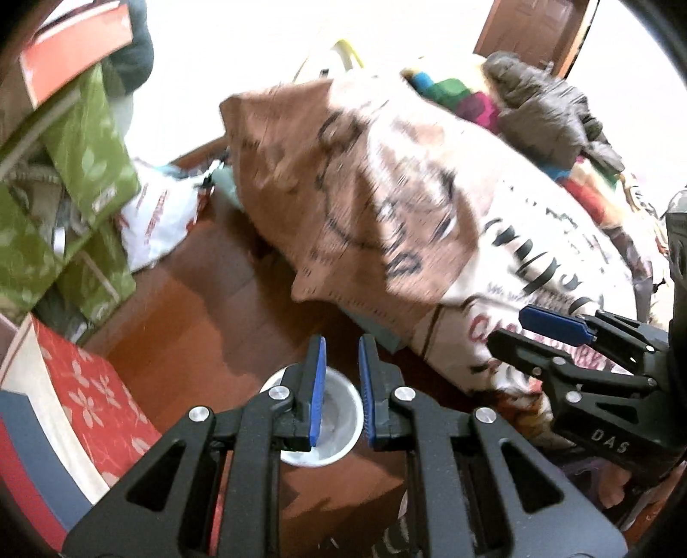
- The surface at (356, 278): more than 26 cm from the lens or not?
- yes
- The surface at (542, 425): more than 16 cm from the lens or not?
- yes
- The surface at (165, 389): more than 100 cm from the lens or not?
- no
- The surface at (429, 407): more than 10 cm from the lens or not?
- no
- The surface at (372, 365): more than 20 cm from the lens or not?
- no
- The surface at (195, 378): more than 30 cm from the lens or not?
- yes
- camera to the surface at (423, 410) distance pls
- 6.8 cm
